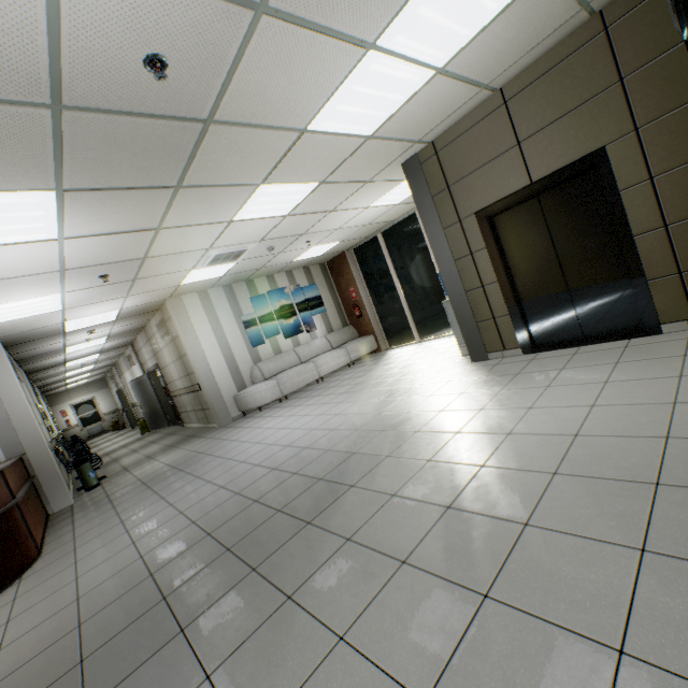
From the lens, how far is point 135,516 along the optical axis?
14.4 feet

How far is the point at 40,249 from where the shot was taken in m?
3.76

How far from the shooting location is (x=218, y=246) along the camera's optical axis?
5855 millimetres

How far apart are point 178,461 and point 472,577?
6.15 metres

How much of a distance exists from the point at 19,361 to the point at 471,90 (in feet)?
36.8

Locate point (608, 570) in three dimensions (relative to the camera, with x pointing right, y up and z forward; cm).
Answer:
(114, -97, 147)

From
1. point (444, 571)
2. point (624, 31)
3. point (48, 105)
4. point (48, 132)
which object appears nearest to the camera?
point (444, 571)

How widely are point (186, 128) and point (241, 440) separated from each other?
4.98 metres

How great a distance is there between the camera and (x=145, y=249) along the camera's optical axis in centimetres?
482

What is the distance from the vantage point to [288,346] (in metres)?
9.80

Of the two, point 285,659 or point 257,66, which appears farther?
point 257,66

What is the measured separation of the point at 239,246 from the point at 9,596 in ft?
17.3

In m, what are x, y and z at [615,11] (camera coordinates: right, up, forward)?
(2.57, 3.15, 3.26)

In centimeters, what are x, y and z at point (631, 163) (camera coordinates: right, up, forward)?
(294, 184, 352)

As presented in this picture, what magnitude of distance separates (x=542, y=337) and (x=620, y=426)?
257 centimetres

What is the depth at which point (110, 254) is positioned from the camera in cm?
453

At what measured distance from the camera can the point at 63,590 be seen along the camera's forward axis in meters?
3.16

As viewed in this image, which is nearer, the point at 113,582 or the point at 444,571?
the point at 444,571

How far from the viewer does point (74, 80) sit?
2.03 m

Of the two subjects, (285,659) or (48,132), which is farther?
(48,132)

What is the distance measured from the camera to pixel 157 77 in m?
2.13

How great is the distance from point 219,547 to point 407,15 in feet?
14.3

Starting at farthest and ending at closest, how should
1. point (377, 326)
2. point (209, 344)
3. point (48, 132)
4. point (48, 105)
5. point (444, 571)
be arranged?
point (377, 326), point (209, 344), point (48, 132), point (48, 105), point (444, 571)
